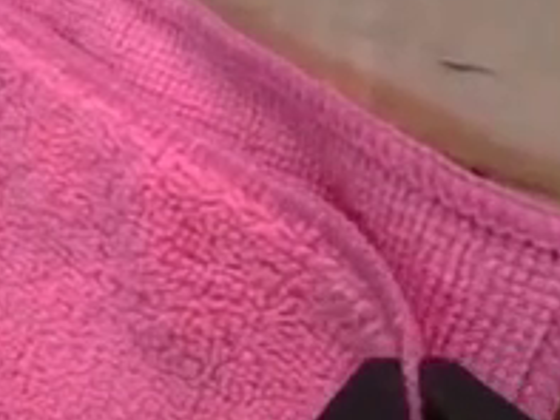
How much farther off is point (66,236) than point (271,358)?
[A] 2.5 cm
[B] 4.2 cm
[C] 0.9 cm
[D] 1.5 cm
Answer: A
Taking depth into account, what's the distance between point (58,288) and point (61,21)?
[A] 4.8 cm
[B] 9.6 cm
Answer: A
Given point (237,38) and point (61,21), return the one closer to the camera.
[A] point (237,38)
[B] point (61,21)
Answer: A
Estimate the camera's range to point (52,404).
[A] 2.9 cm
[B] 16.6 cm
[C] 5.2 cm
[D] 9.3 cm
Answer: B
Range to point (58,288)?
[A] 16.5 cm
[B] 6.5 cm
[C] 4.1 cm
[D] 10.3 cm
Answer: A
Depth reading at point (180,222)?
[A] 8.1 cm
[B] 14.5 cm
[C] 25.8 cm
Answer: B
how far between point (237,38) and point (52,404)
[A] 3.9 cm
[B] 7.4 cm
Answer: B
